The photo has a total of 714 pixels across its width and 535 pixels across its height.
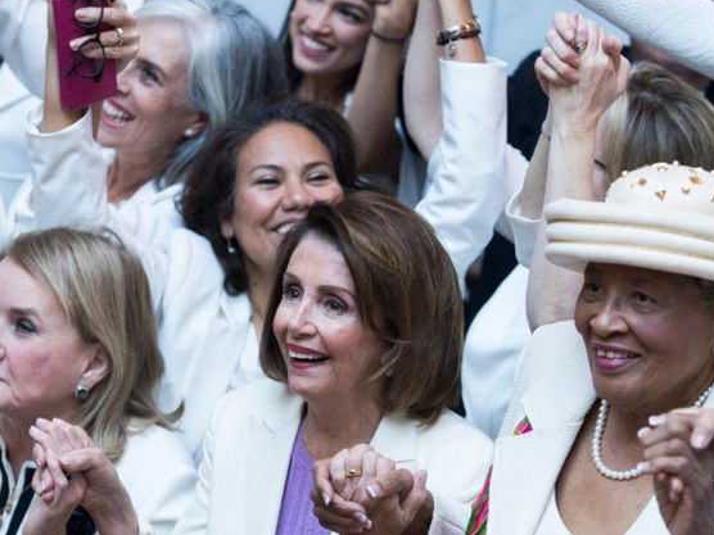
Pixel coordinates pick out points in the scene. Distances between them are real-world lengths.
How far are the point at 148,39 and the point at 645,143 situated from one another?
1.91m

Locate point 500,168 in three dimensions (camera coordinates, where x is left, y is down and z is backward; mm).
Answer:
(-285, -197, -7256)

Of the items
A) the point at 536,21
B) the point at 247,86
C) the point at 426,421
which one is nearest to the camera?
the point at 426,421

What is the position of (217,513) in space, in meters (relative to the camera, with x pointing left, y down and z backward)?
(0.24, 0.42, -6.22)

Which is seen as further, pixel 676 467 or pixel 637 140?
pixel 637 140

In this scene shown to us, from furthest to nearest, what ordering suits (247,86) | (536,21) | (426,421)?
(536,21) > (247,86) > (426,421)

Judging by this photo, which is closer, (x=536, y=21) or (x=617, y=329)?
(x=617, y=329)

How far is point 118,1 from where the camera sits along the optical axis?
22.5ft

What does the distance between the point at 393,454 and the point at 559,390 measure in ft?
1.80

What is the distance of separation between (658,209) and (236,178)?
102 inches

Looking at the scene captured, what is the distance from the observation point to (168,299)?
735 centimetres

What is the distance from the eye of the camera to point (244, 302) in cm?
749

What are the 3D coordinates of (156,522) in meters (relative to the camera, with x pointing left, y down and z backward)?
(0.35, 0.44, -6.32)

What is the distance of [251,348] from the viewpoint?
24.2ft

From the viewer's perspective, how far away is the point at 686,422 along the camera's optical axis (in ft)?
15.3

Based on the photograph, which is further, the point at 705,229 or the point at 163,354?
the point at 163,354

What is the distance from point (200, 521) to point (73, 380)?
384mm

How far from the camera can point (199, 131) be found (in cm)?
841

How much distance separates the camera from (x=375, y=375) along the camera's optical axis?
20.4 feet

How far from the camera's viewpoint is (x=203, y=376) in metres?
7.26

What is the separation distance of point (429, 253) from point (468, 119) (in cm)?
93

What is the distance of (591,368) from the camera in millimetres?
5427

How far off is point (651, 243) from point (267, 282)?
248 centimetres
